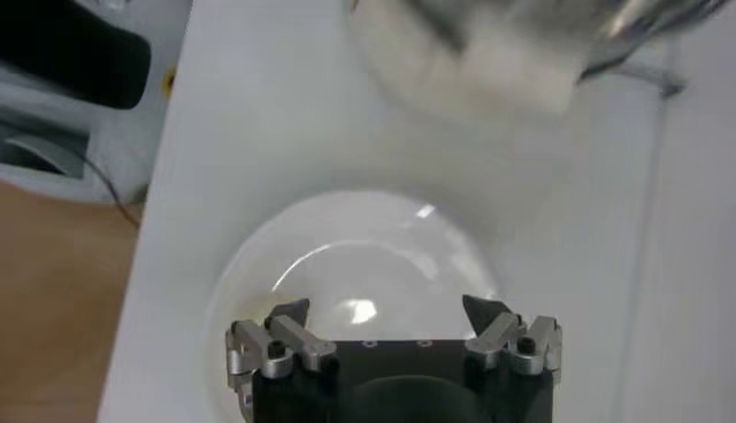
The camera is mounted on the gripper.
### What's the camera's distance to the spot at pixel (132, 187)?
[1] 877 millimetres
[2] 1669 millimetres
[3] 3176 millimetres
1

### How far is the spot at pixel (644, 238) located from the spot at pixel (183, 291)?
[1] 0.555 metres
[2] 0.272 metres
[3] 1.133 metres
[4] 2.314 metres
1

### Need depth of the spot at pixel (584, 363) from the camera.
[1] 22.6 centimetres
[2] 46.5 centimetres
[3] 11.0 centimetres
2

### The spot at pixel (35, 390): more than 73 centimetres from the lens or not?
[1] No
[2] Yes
2

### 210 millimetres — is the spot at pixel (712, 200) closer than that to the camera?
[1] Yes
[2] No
2

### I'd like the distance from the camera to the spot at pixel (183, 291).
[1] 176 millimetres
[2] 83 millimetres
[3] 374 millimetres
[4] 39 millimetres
3

